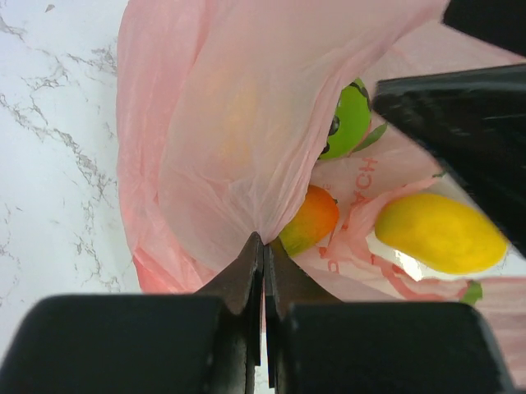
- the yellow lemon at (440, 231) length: 4.0 in
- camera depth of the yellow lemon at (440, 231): 10.4 in
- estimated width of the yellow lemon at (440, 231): 2.3 in
